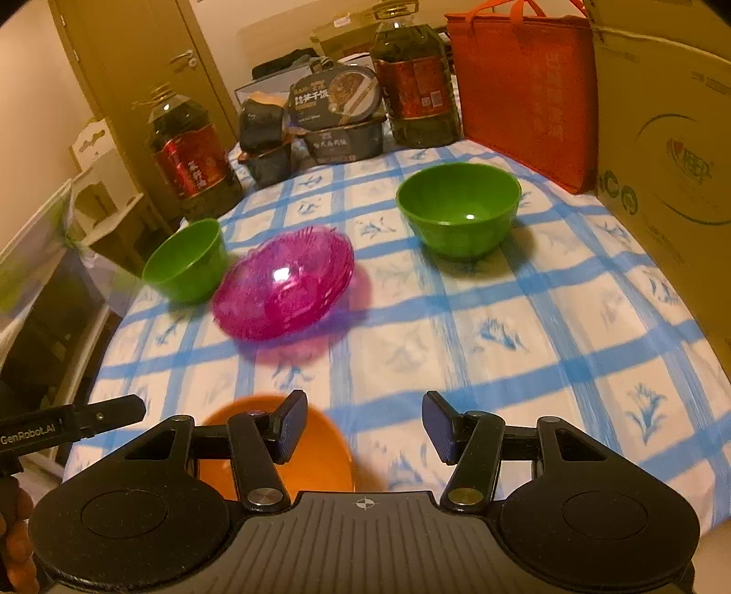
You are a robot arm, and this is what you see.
Say the depth of the surface at (x=229, y=307). [inches] Round it.
Answer: It's roughly 16 in from the lens.
Which is further into the scene, the surface at (x=292, y=217) or the surface at (x=597, y=315)?
Answer: The surface at (x=292, y=217) is further away.
Could you estimate how far the surface at (x=129, y=90) is from the camera? [inches] Round it.
Answer: The camera is 54 in from the surface at (x=129, y=90).
The surface at (x=326, y=90) is how far from the camera? [inches] Round it.
Answer: It's 23 in away.
What is the Euclidean distance between the surface at (x=129, y=90) and the surface at (x=326, y=90)? [inches] Round it.
Answer: roughly 71 in
Is the surface at (x=490, y=71) further away from the camera than the surface at (x=569, y=357)?
Answer: yes
